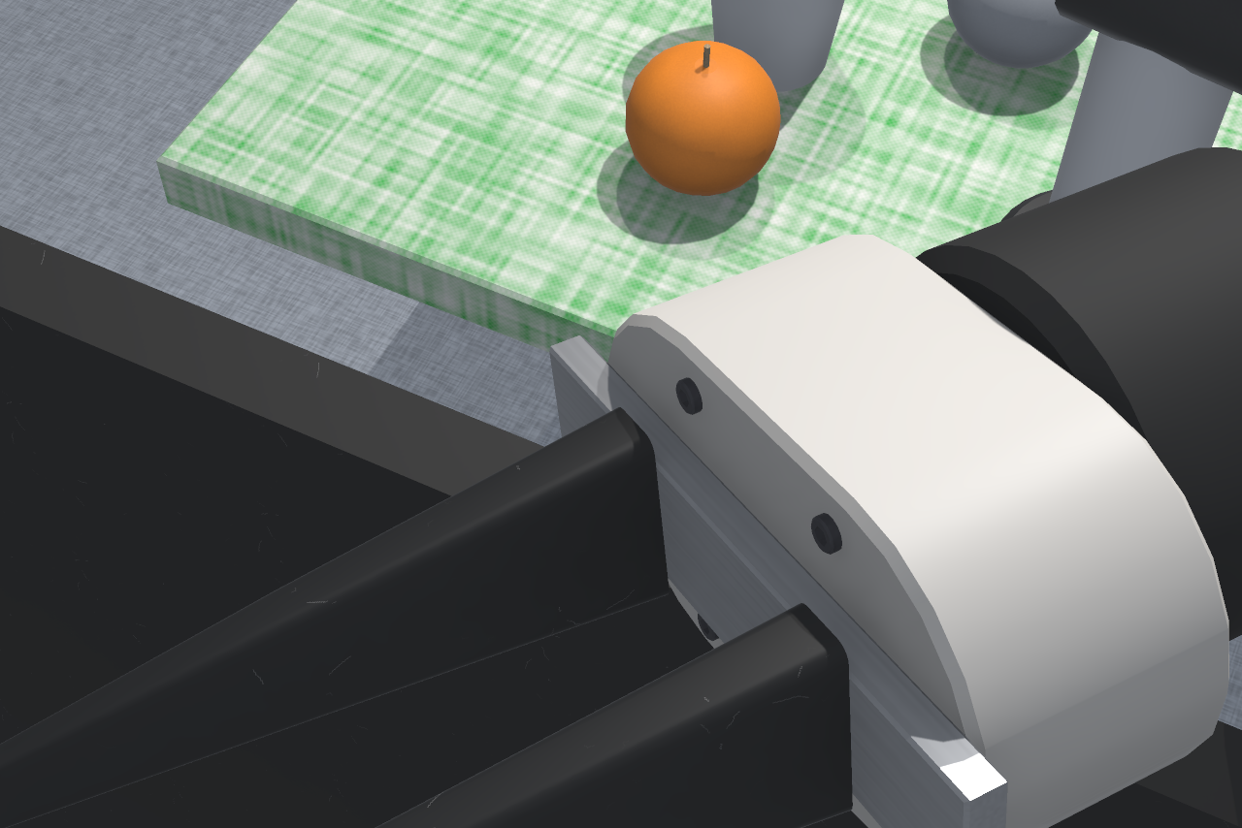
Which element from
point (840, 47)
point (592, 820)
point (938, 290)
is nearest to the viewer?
point (592, 820)

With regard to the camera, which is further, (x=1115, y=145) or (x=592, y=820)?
(x=1115, y=145)

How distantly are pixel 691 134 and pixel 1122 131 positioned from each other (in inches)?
6.82

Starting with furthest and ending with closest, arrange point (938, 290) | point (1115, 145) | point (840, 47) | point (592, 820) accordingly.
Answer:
point (840, 47)
point (1115, 145)
point (938, 290)
point (592, 820)

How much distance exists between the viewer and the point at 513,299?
727mm

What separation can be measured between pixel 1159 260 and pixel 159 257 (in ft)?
5.83

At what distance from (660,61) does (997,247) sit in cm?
49.5

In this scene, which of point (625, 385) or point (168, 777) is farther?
point (168, 777)

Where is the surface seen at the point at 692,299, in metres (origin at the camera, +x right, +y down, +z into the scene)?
(0.010, -0.016, 0.259)

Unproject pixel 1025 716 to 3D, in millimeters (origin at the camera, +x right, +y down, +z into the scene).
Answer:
(46, 35, 211)

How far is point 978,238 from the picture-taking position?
254 mm

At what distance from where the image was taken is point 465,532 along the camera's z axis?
24.5 cm

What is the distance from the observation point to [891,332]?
24.4 centimetres

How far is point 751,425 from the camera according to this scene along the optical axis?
234mm

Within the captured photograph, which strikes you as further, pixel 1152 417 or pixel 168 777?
pixel 168 777

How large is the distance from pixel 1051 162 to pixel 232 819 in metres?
0.42

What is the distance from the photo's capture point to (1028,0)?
29.71 inches

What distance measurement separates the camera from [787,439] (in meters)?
0.23

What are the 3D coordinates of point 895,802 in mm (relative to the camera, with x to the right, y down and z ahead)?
(33, 46, 220)

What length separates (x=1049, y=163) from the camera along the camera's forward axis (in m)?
0.77

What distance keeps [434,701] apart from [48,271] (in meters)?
0.15

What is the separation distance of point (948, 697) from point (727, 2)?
586 mm

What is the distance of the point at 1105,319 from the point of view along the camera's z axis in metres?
0.23
